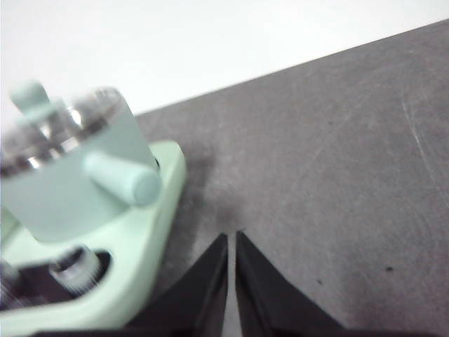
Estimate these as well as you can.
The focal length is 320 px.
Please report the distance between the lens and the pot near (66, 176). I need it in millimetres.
277 mm
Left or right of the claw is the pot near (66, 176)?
Left
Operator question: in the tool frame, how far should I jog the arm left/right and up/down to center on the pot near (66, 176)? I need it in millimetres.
143 mm to the left, 36 mm down
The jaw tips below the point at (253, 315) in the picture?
No
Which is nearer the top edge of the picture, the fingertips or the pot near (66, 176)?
The pot near (66, 176)
